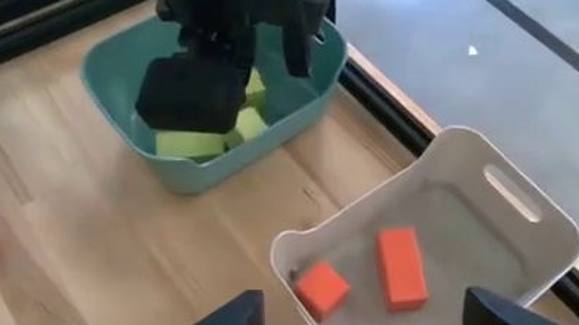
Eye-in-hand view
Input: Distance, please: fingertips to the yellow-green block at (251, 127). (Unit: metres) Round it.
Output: 0.35
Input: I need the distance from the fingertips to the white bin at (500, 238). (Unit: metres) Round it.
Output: 0.34
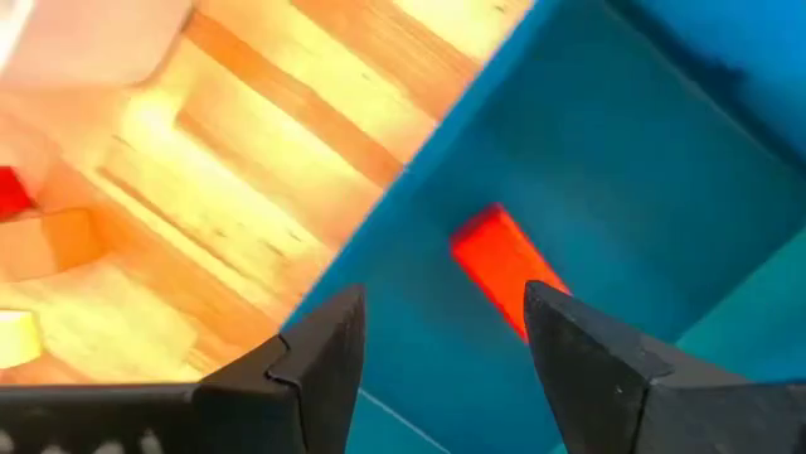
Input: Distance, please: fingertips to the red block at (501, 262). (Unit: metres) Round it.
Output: 0.08
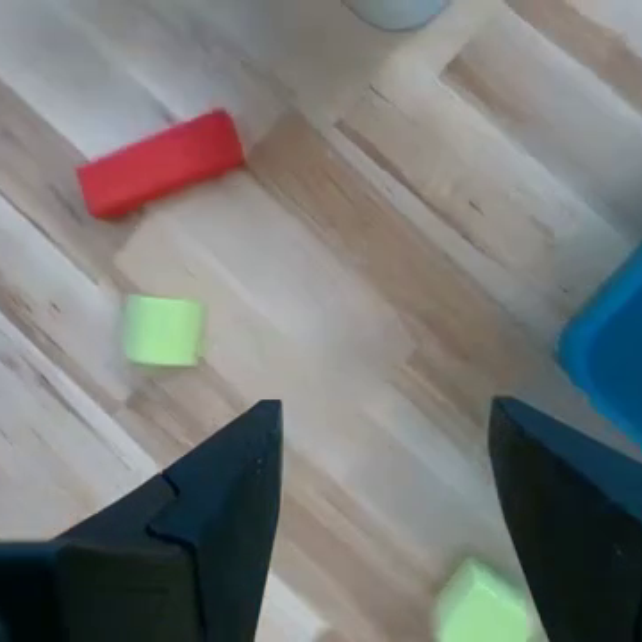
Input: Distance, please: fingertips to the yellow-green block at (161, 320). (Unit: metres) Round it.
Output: 0.18
